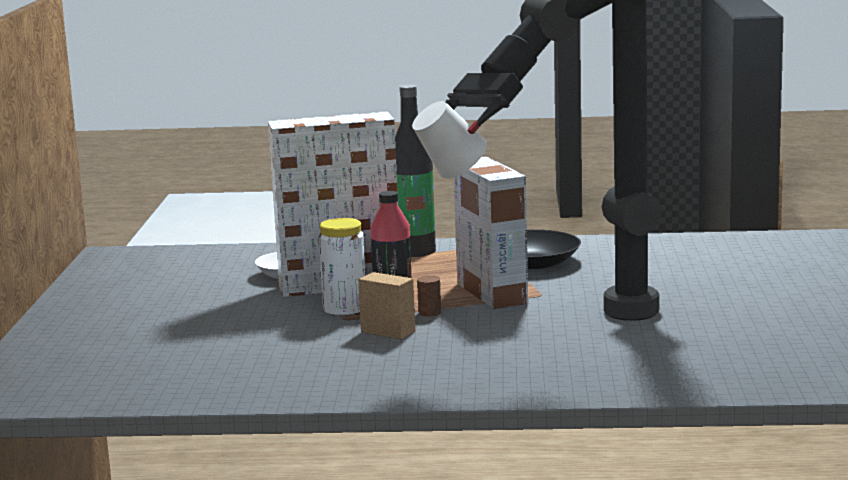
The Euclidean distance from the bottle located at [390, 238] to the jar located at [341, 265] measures 10cm.
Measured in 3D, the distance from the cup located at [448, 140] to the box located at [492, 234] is 27cm.
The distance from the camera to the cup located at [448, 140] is 219cm.
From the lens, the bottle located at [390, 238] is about 246cm away.
